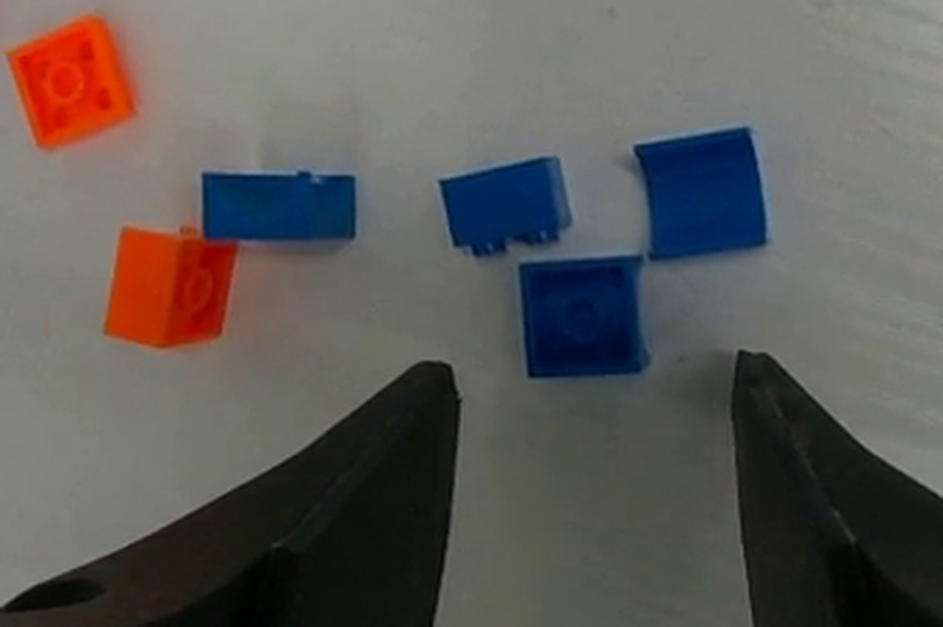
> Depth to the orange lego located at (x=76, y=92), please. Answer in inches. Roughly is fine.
7
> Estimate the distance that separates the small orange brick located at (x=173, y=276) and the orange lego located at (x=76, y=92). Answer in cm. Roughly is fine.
4
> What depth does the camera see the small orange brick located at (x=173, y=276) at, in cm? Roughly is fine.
15
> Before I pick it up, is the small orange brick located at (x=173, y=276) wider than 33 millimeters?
No
